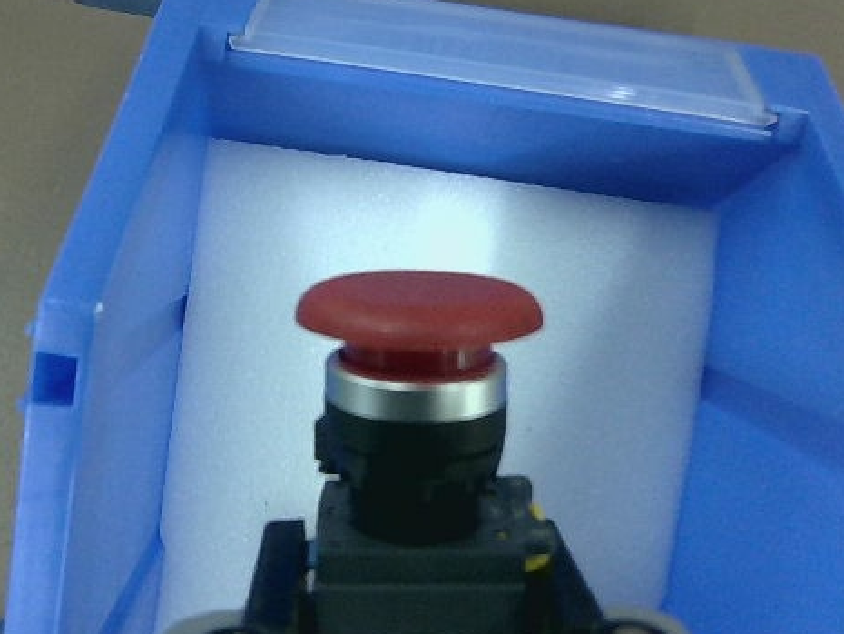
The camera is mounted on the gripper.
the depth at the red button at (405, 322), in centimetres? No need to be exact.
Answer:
roughly 13 centimetres
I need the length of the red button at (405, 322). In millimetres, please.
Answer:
roughly 40 millimetres
